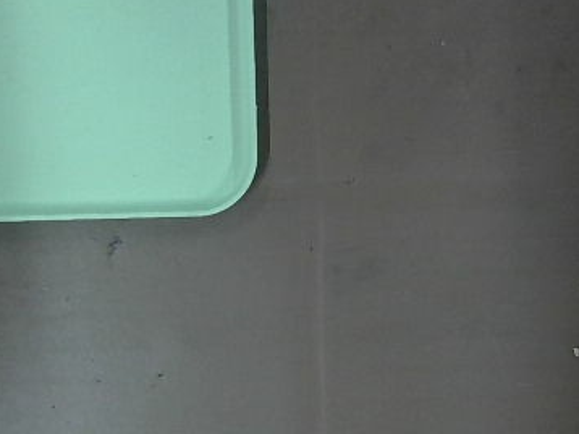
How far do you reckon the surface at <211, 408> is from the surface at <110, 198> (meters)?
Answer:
0.139 meters
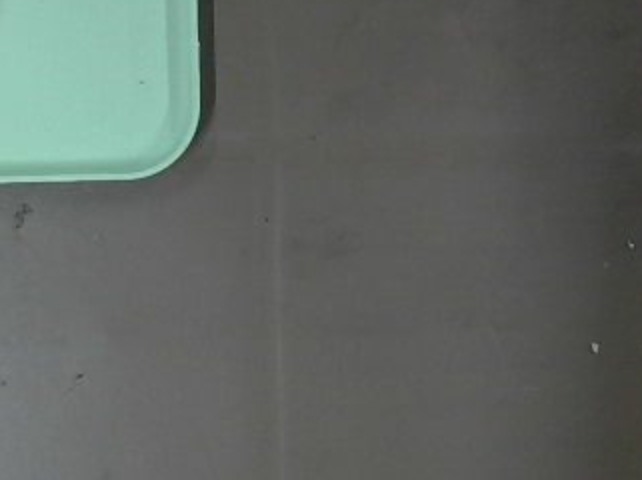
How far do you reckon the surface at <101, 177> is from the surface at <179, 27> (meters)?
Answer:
0.079 meters
